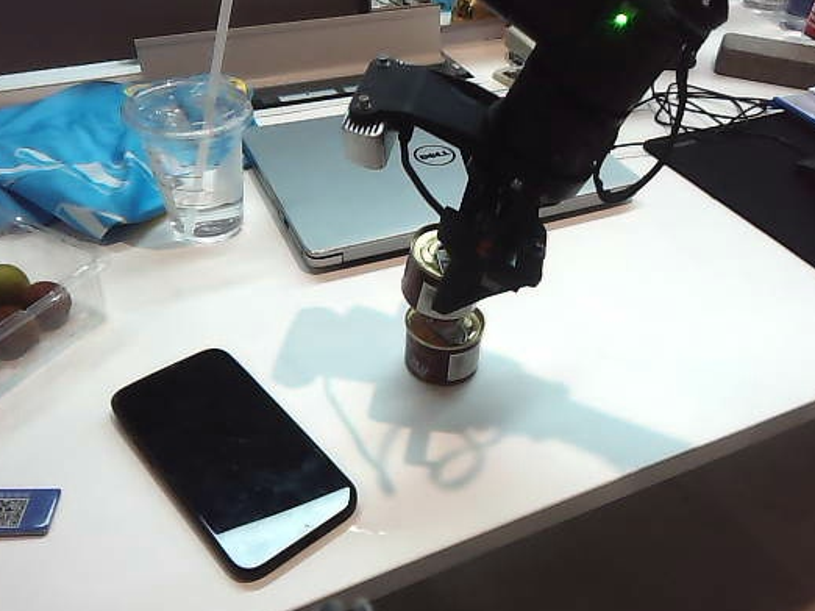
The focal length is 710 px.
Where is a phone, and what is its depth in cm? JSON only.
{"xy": [256, 486], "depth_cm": 40.8}
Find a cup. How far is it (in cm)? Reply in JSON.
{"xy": [188, 121], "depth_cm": 52.9}
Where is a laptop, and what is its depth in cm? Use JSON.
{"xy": [347, 214], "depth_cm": 59.8}
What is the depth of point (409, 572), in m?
0.392
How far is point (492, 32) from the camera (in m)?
0.963
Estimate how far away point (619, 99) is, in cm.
32.8
